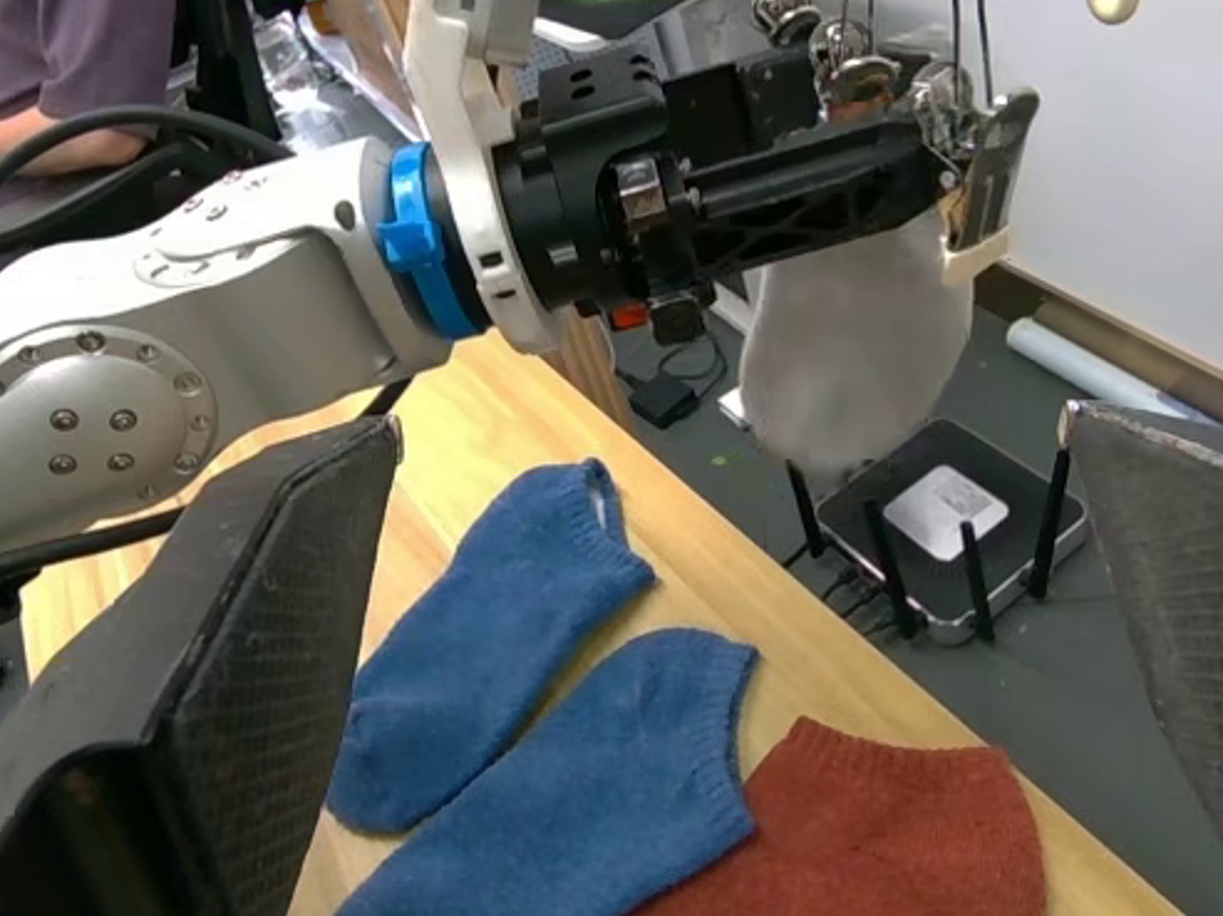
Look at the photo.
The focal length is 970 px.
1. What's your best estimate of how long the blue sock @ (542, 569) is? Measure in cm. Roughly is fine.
17
